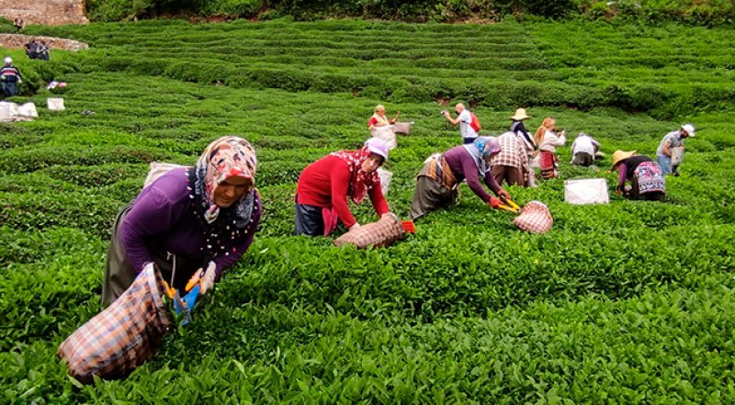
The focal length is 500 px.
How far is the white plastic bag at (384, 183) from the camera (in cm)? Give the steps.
Endpoints: (380, 167), (387, 194)
Real span ≈ 39.4 cm
Span in the image = √((387 - 380)² + (194 - 167)²) = 28 px
Distance = focal length × real span / span in the image = 500 × 39.4 / 28 = 703.6 cm
